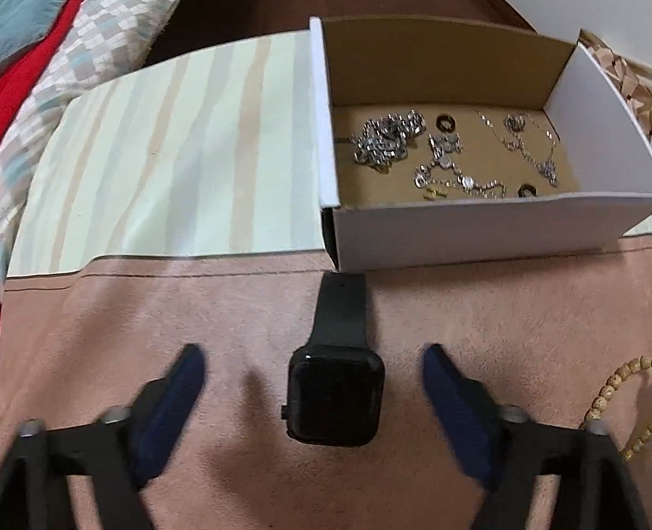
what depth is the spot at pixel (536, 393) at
0.139 metres
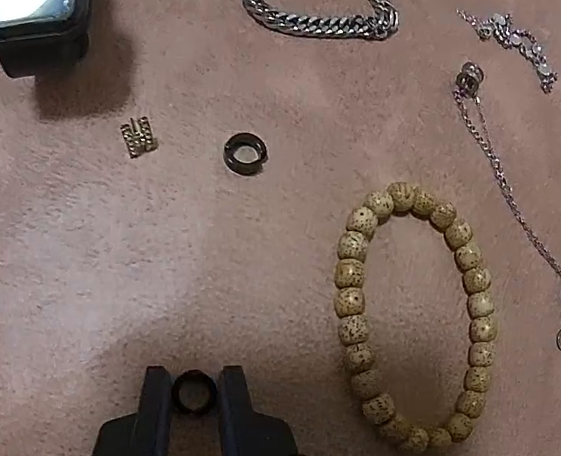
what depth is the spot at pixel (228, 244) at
0.140 metres
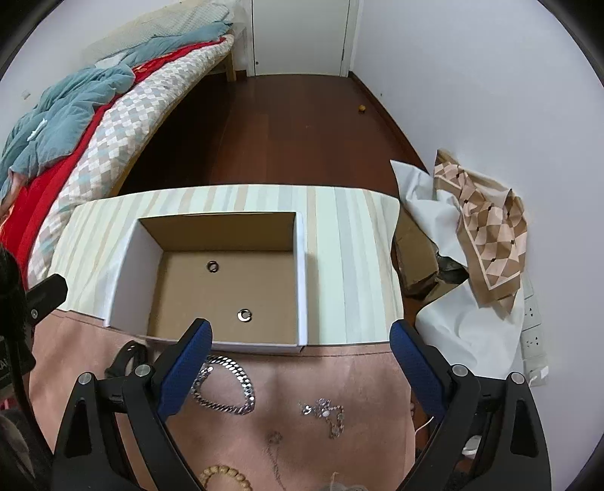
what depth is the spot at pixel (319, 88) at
1.491 metres
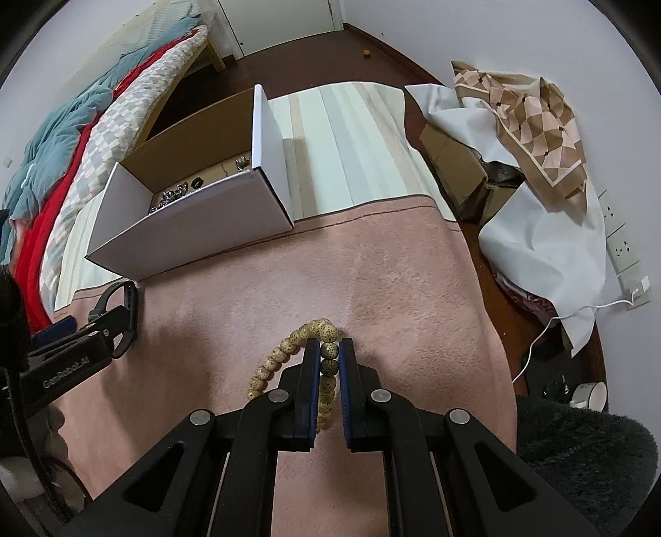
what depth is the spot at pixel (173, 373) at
0.170 metres
